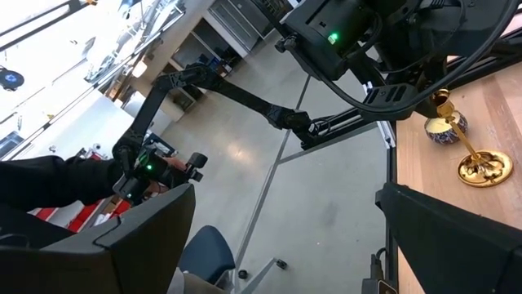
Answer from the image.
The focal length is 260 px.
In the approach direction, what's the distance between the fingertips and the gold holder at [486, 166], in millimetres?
Around 256 mm
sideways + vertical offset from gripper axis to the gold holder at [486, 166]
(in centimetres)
Right 32.1 cm, then down 10.3 cm
